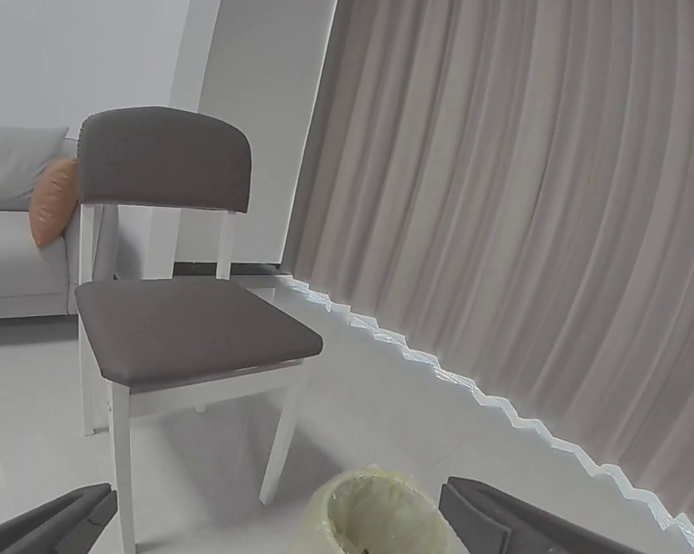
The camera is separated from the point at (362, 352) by 1.721 metres.
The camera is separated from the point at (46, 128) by 1.142 metres.
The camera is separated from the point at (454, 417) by 1.359 metres.
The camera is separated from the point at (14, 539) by 0.039 metres.
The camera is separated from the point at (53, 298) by 0.929 metres.
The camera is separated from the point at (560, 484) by 1.089 metres.
